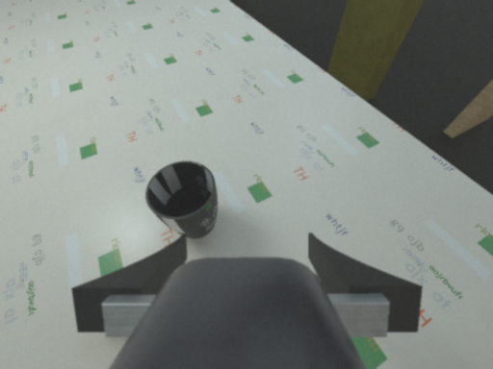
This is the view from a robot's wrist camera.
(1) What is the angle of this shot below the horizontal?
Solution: Approx. 56°.
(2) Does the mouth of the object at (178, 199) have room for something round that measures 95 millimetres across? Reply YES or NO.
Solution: NO.
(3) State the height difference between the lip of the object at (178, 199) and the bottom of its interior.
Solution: Approx. 66 millimetres.
